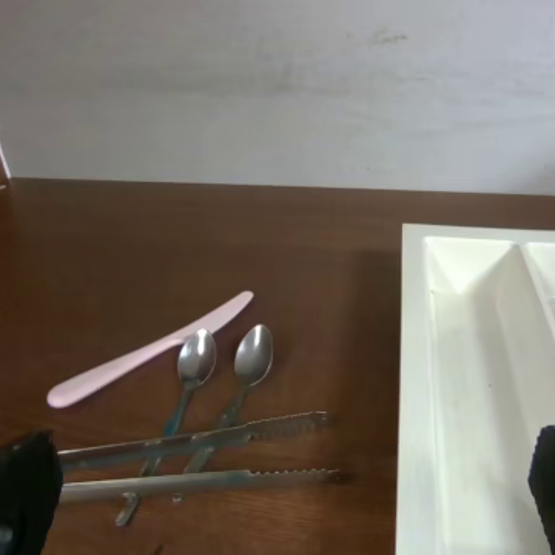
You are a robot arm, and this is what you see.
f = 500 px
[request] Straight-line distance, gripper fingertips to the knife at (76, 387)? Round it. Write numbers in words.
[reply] thirty centimetres
